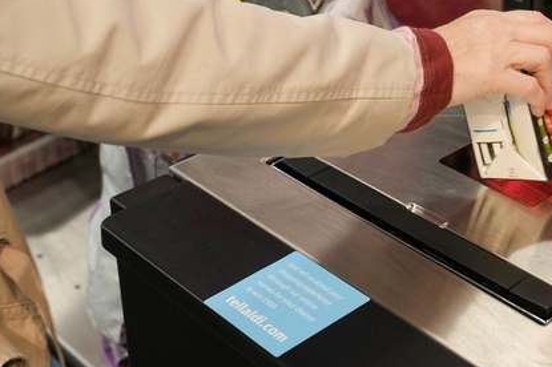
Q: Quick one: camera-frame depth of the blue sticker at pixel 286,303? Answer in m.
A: approx. 1.244 meters
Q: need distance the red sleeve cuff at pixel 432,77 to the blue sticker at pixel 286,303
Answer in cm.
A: approx. 20.8 centimeters
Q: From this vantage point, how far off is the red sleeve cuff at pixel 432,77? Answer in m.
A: approx. 1.225 meters
